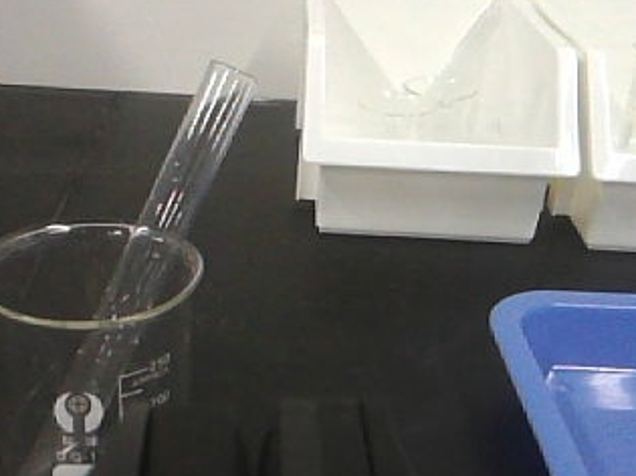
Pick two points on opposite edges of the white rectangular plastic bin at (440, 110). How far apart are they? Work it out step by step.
Physical span ≈ 15.4 cm
Edge pixels: (299, 104), (576, 117)
Apparent span = √((576 - 299)² + (117 - 104)²) = 277 px
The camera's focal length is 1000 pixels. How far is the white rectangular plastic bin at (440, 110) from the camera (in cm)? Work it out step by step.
Distance from the camera = focal length × physical span / apparent span = 1000 × 15.4 / 277 = 55.6 cm
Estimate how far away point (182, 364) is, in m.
0.34
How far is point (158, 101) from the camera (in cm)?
81.5
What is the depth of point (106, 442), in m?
0.32
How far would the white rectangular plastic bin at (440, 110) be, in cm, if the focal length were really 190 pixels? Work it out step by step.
Distance from the camera = focal length × physical span / apparent span = 190 × 15.4 / 277 = 10.6 cm
